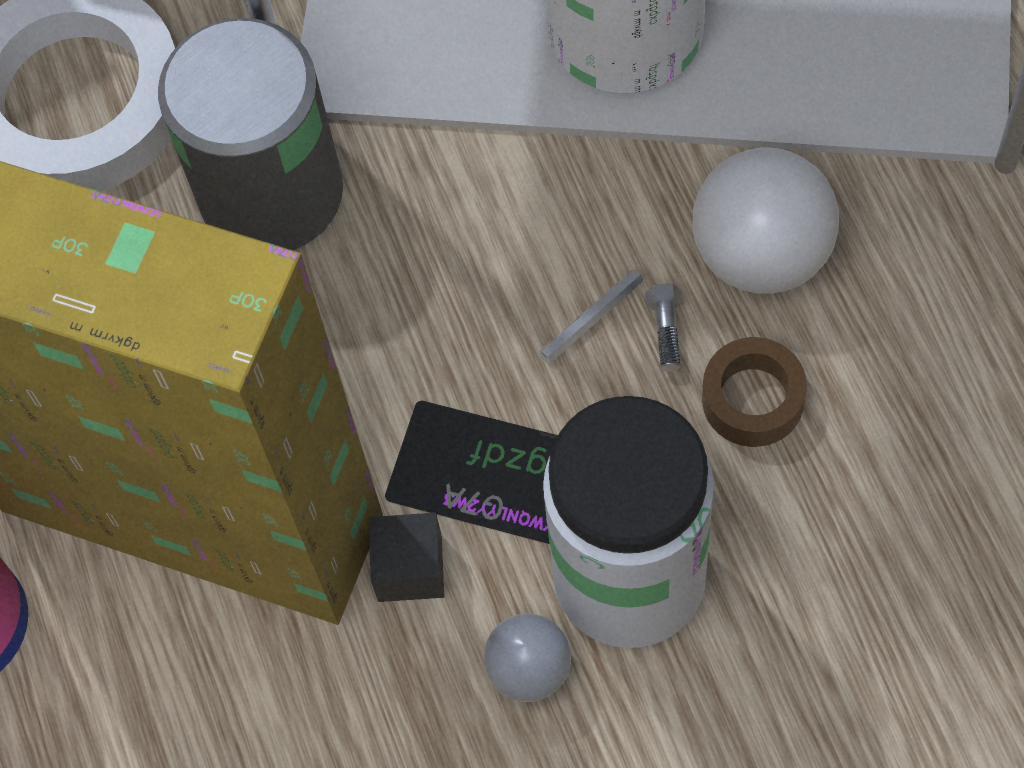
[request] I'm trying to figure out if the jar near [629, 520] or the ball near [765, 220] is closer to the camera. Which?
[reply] the jar
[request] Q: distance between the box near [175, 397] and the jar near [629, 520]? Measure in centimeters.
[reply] 20 cm
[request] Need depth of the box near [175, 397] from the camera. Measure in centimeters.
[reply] 81 cm
